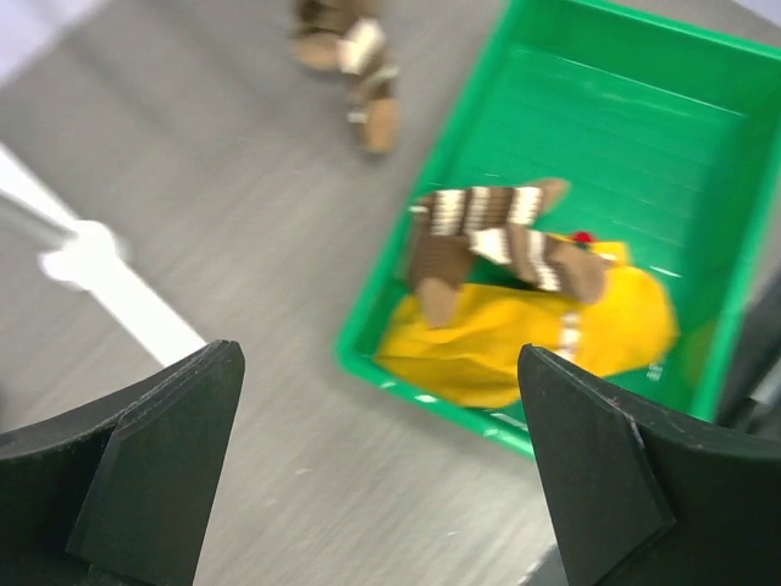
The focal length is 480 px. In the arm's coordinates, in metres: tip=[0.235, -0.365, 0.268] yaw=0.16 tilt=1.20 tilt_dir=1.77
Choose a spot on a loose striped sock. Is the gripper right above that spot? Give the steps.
Loose striped sock: pixel (500, 233)
Spot straight below the gripper: (418, 417)
Error right in the picture ≈ 0.067 m
Error up in the picture ≈ 0.126 m
Picture right, in the arm's axes = (cos(yaw), sin(yaw)) = (cos(0.16), sin(0.16)) = (0.987, 0.159)
Picture up, in the arm's axes = (-sin(yaw), cos(yaw)) = (-0.159, 0.987)
Move = error right * picture right + error up * picture up = 0.067 * (0.987, 0.159) + 0.126 * (-0.159, 0.987) = (0.046, 0.135) m
Goal = tip + move = (0.235, -0.365) + (0.046, 0.135) = (0.281, -0.230) m
Length of the move = sqrt(0.046^2 + 0.135^2) = 0.143 m
Lined up (within 0.02 m)? 0.143 >= 0.02, so no
